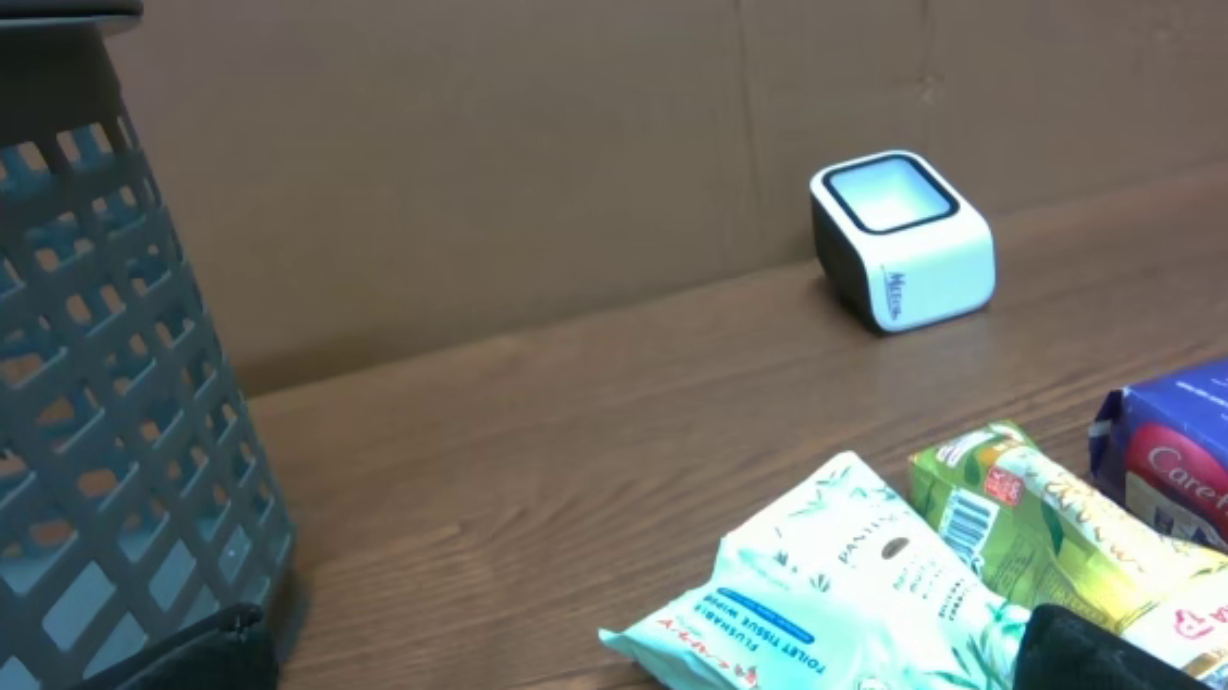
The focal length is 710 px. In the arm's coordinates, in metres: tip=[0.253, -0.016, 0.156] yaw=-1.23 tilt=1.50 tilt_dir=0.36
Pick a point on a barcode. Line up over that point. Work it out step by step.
Barcode: pixel (967, 519)
Going straight down, the gripper lands: below the image
Offset right in the image ≈ 0.112 m
Offset up in the image ≈ 0.160 m
Image right, in the arm's axes = (cos(yaw), sin(yaw)) = (cos(-1.23), sin(-1.23)) = (0.334, -0.942)
Image up, in the arm's axes = (-sin(yaw), cos(yaw)) = (0.942, 0.334)
Move = offset right × image right + offset up × image up = 0.112 × (0.334, -0.942) + 0.160 × (0.942, 0.334) = (0.188, -0.052) m
New position = tip + move = (0.253, -0.016) + (0.188, -0.052) = (0.441, -0.068) m
Distance to move = √(0.188² + (-0.052)²) = 0.195 m
Lined up already (within 0.02 m)? 0.195 ≥ 0.02, so no
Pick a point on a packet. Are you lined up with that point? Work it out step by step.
Packet: pixel (1050, 543)
Going straight down, the gripper lands: below the image
Offset right in the image ≈ 0.128 m
Offset up in the image ≈ 0.128 m
Image right, in the arm's axes = (cos(yaw), sin(yaw)) = (cos(-1.23), sin(-1.23)) = (0.334, -0.942)
Image up, in the arm's axes = (-sin(yaw), cos(yaw)) = (0.942, 0.334)
Move = offset right × image right + offset up × image up = 0.128 × (0.334, -0.942) + 0.128 × (0.942, 0.334) = (0.163, -0.078) m
New position = tip + move = (0.253, -0.016) + (0.163, -0.078) = (0.416, -0.094) m
Distance to move = √(0.163² + (-0.078)²) = 0.181 m
Lined up (within 0.02 m)? 0.181 ≥ 0.02, so no
